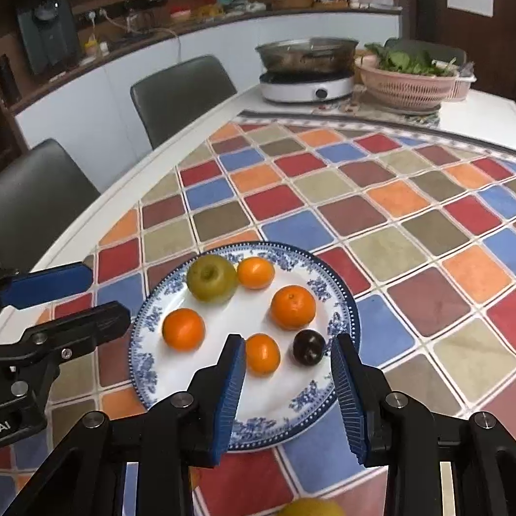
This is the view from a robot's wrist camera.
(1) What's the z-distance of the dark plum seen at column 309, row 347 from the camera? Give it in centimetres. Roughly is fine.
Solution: 23 cm.
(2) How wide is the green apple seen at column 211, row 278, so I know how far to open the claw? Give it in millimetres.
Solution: 49 mm.
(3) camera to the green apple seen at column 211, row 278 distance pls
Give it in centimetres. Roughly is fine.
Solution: 27 cm.
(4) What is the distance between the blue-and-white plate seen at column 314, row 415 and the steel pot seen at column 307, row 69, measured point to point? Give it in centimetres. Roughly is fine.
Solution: 68 cm.
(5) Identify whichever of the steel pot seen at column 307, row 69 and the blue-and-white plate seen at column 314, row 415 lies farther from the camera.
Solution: The steel pot.
